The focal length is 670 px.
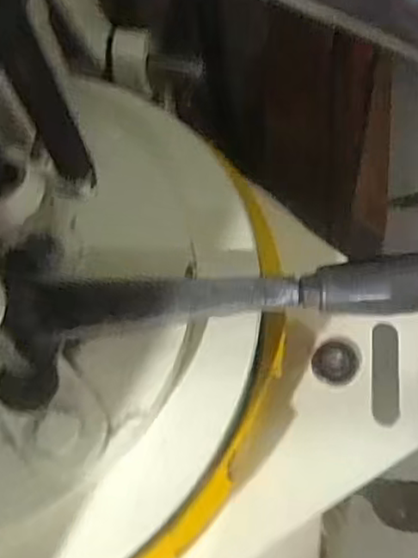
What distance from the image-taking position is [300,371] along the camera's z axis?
20.19 inches

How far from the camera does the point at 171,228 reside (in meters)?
0.446

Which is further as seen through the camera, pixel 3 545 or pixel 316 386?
pixel 316 386

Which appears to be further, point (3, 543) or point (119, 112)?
point (119, 112)

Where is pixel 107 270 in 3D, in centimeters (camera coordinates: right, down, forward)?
(-6.5, -0.6, 43.3)

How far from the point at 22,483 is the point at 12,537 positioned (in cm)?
2.7

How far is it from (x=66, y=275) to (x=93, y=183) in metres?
0.064

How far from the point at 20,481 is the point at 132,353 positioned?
90mm

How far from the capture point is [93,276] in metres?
0.430

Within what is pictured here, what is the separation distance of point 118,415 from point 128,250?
0.346 ft

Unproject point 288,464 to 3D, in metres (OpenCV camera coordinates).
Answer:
(0.057, 0.129, 0.485)

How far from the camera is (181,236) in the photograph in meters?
0.446

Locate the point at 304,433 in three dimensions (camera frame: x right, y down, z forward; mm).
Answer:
(69, 110, 492)

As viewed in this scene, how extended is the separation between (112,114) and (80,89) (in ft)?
0.106

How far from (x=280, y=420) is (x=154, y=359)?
0.433 ft

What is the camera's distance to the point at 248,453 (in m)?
0.484

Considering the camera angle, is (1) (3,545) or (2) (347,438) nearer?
(1) (3,545)

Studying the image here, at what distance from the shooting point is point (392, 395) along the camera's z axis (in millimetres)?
487

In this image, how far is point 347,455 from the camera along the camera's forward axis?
486 millimetres

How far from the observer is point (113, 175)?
1.486ft

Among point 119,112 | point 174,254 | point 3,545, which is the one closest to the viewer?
point 3,545

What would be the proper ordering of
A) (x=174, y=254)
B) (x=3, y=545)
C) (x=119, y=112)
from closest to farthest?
(x=3, y=545) → (x=174, y=254) → (x=119, y=112)

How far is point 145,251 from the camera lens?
17.17 inches
